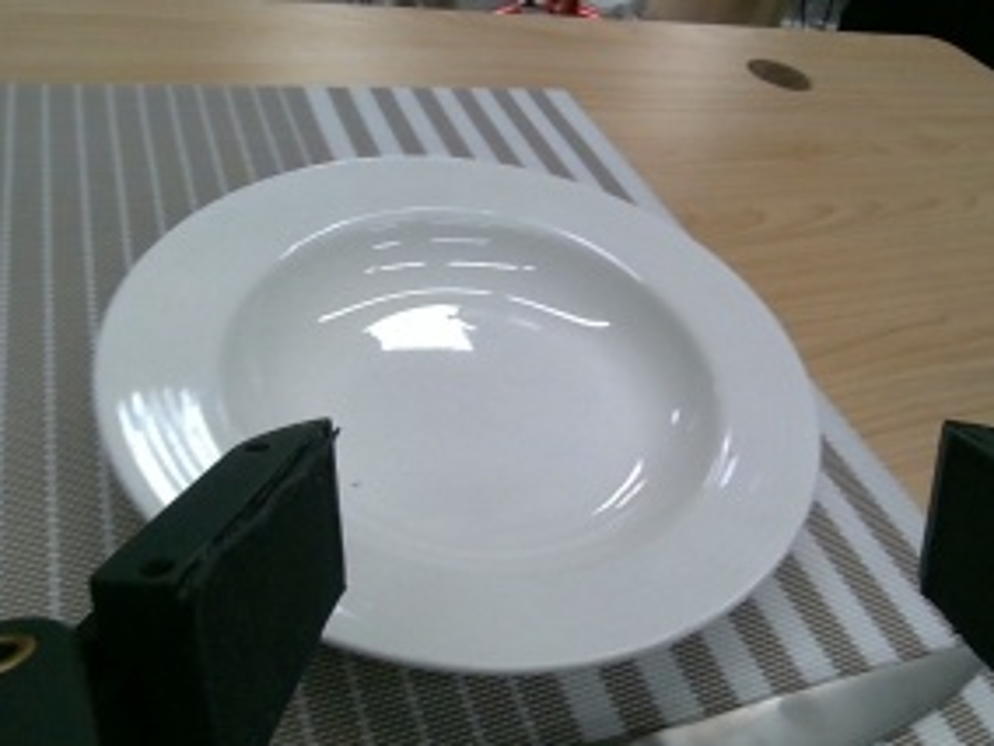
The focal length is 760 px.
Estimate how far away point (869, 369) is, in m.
0.322
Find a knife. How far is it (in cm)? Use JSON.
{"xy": [771, 737], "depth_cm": 19.3}
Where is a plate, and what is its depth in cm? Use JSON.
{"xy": [456, 383], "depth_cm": 25.7}
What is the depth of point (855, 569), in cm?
24.6
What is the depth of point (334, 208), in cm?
26.4
